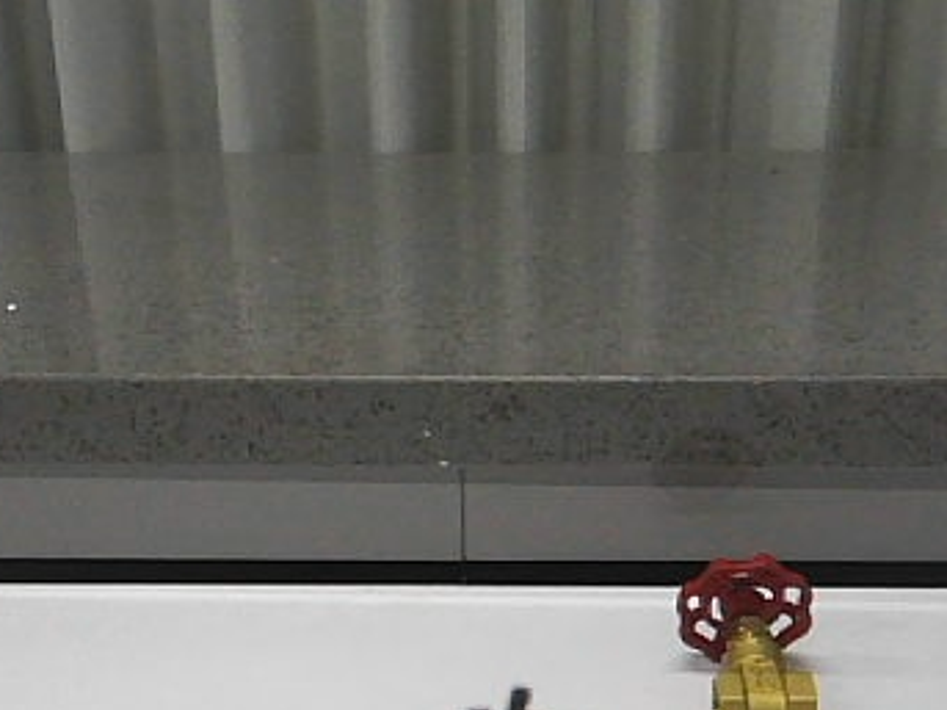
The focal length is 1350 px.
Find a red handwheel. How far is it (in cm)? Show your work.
Location: (738, 587)
Edges: (677, 612), (809, 602)
Size in pixels = sqrt((809 - 677)**2 + (612 - 602)**2) = 132 px
Physical size ~ 5.0 cm
Depth = focal length * physical size / size in pixels = 1350 * 5.0 / 132 = 51.1 cm
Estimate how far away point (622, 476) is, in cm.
58.7
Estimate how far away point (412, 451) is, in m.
0.583
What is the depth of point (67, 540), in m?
0.616
